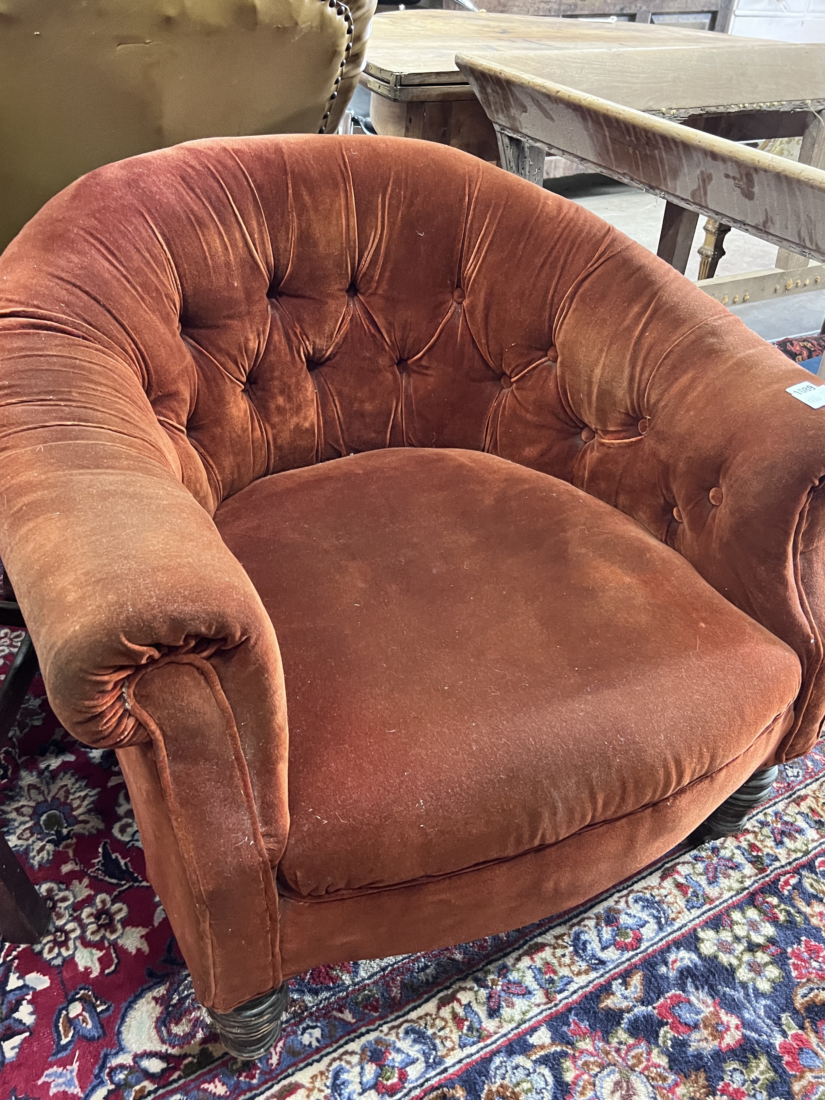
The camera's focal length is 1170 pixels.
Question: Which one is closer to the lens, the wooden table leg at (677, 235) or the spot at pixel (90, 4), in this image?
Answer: The spot at pixel (90, 4).

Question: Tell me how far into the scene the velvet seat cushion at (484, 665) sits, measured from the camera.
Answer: 109.1 cm.

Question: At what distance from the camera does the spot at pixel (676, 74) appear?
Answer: 196.9 cm.

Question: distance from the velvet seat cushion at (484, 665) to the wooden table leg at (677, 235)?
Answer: 139.0 cm.

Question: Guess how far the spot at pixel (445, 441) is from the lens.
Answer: 142.0 cm.

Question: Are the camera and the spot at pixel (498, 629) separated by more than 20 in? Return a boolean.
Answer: True

